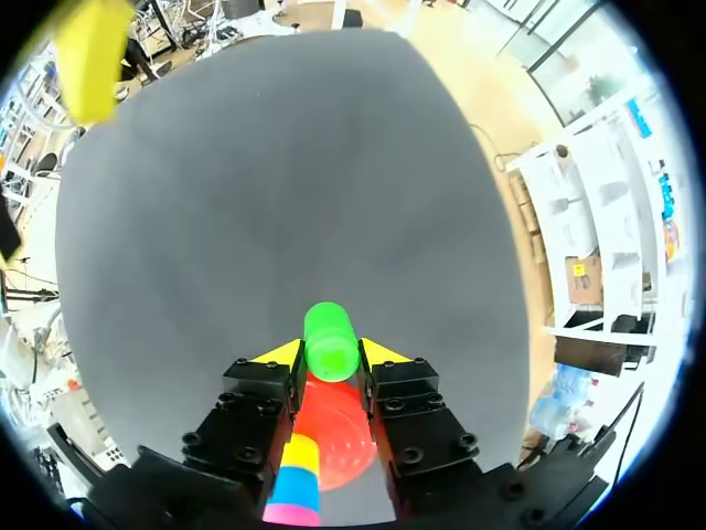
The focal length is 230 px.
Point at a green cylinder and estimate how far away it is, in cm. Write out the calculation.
Location: (329, 339)
Edges: (304, 344), (358, 338)
Span in pixels = √((358 - 304)² + (344 - 338)²) = 54 px
Real span ≈ 2.5 cm
Depth = focal length · real span / span in pixels = 230 · 2.5 / 54 = 10.6 cm
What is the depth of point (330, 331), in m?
0.100
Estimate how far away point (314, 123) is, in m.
0.218
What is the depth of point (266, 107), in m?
0.214
